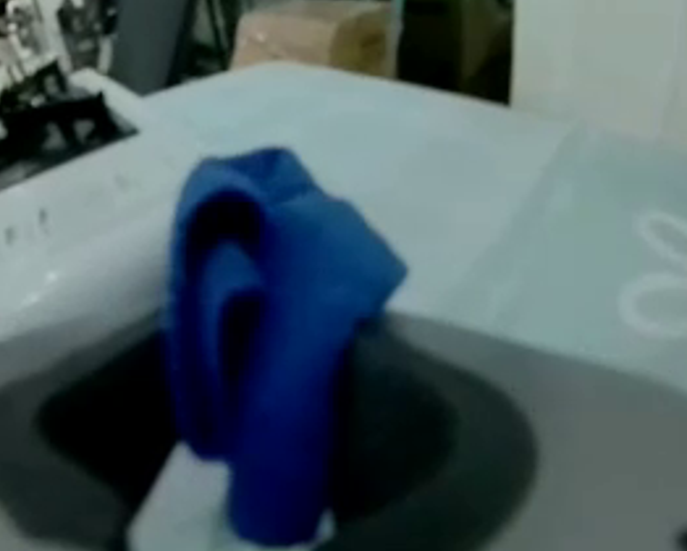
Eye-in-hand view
If I'm looking through this camera, how far away is the spot at pixel (572, 203)? Reply in plain English. It's 248 millimetres away.
depth check: the spot at pixel (512, 177) beyond the spot at pixel (504, 9)? No.
quick q: the spot at pixel (300, 45) farther from cam than the spot at pixel (182, 376)? Yes.
Can you estimate how far the spot at pixel (512, 177) is from the spot at pixel (504, 9)? Reply in plain English. Around 1793 millimetres, point to point.
Distance of the spot at pixel (431, 111) from the lens? Reply in plain English. 362 millimetres or so.
Can you tell how far the spot at pixel (373, 95) is from the camera? Reply in plain English. The depth is 402 millimetres.
